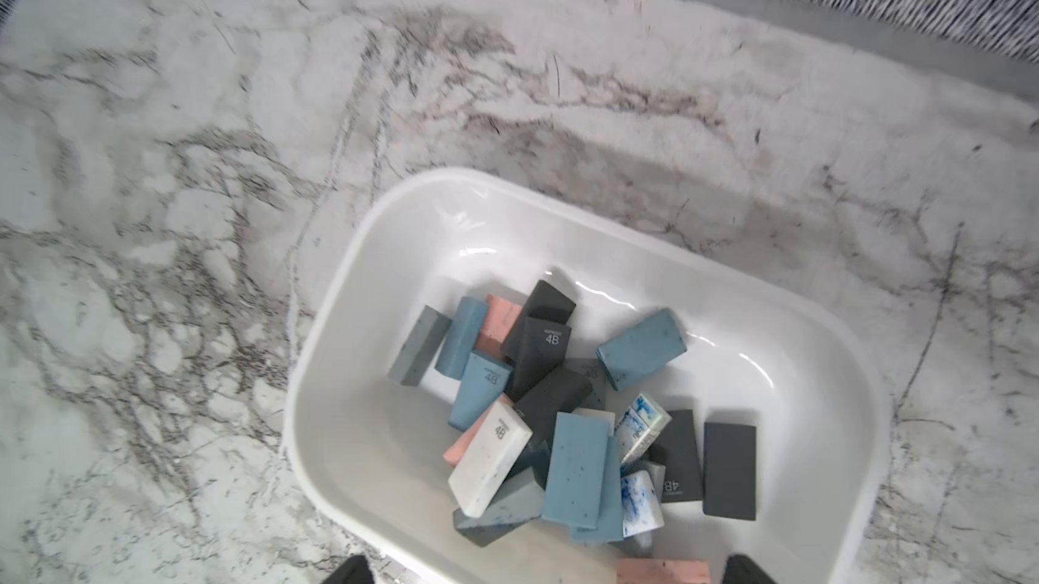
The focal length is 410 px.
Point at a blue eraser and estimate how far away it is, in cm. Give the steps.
Pixel: (641, 351)
Edges: (606, 371), (678, 328)
Span in pixels = sqrt((678 - 606)^2 + (371 - 328)^2) = 84 px
Physical span ≈ 4.5 cm
Distance from the camera = focal length * physical span / span in pixels = 410 * 4.5 / 84 = 22.0 cm
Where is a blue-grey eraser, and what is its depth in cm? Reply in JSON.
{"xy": [433, 323], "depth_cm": 23.6}
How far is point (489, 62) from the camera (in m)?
0.28
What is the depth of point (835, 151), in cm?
24.1
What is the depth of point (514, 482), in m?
0.20
